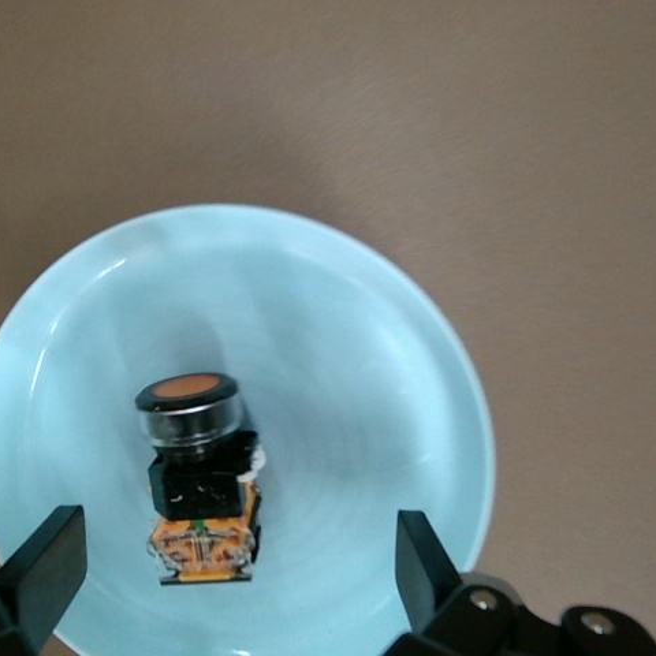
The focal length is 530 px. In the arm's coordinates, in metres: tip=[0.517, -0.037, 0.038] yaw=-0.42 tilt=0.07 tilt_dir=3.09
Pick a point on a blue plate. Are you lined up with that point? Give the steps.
Blue plate: at (361, 388)
Going straight down, the gripper lands at: (249, 508)
Offset right in the picture ≈ 0.038 m
Offset up in the picture ≈ 0.035 m
Picture right, in the arm's axes = (cos(yaw), sin(yaw)) = (cos(-0.42), sin(-0.42)) = (0.913, -0.408)
Picture up, in the arm's axes = (-sin(yaw), cos(yaw)) = (0.408, 0.913)
Move = offset right × picture right + offset up × picture up = 0.038 × (0.913, -0.408) + 0.035 × (0.408, 0.913) = (0.049, 0.016) m
Goal = tip + move = (0.517, -0.037) + (0.049, 0.016) = (0.566, -0.021) m
Distance to move = √(0.049² + 0.016²) = 0.052 m
Lined up (within 0.02 m)? 0.052 ≥ 0.02, so no
